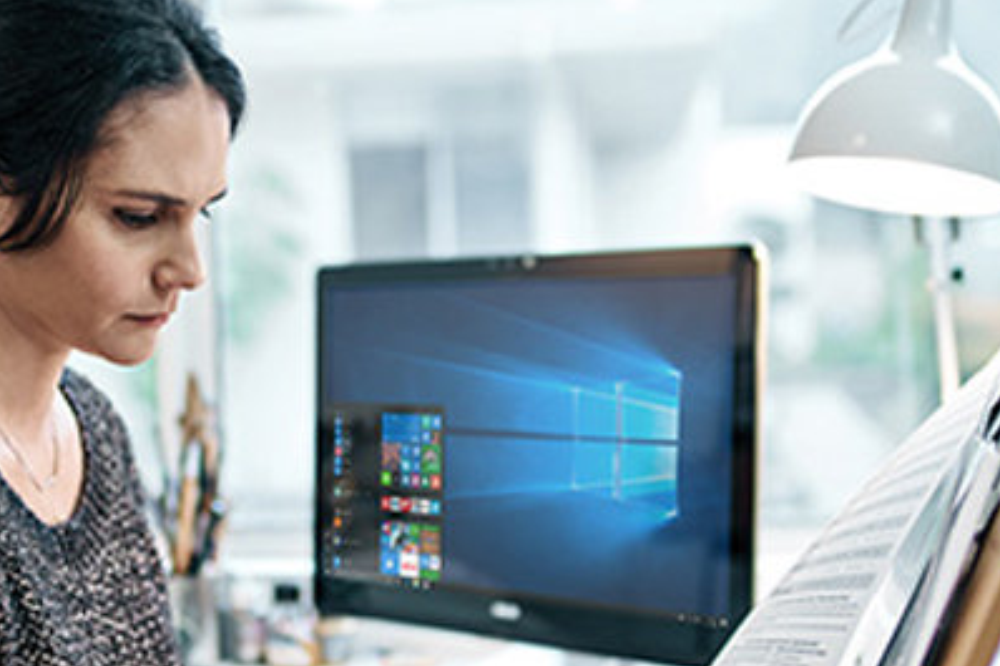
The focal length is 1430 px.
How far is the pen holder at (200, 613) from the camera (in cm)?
182.5
